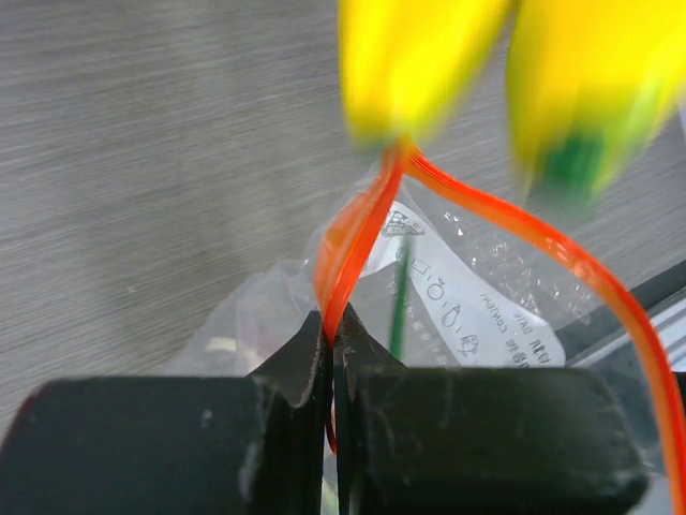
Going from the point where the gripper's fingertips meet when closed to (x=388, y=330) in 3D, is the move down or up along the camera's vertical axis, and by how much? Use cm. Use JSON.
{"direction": "down", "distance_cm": 4.0}

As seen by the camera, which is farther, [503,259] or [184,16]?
[503,259]

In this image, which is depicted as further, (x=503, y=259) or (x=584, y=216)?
(x=584, y=216)

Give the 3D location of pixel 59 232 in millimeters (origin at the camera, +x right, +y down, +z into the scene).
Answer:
(-186, -18, 272)

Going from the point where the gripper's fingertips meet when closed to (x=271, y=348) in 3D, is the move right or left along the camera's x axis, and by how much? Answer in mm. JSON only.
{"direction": "left", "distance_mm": 50}

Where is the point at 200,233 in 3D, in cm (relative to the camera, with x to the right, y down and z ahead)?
(-10.3, -1.9, 30.4)

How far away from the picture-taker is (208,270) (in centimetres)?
30.5

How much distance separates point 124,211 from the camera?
0.29 metres

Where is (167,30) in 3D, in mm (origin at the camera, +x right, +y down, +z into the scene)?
(-127, -165, 300)

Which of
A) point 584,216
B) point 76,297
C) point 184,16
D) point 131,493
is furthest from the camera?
point 584,216

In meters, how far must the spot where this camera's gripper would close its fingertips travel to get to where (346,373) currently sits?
0.07

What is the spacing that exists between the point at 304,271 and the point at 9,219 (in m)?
0.20

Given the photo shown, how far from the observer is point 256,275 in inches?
12.46

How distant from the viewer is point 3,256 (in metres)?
0.26

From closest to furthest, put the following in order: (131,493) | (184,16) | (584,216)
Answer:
(131,493)
(184,16)
(584,216)

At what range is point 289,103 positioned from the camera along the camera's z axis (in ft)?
1.08

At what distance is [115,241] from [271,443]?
0.29 meters

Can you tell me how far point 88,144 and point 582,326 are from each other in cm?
45.3

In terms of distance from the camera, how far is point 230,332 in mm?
306

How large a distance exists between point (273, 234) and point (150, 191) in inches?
3.60

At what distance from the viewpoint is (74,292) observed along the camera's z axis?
27.4cm

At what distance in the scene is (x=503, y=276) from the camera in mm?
391

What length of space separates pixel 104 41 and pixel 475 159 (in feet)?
1.02

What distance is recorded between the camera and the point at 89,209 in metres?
0.28

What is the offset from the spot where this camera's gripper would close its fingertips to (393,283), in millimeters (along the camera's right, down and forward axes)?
(44, 2, 200)

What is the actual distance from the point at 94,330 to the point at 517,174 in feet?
1.26

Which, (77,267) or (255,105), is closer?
(77,267)
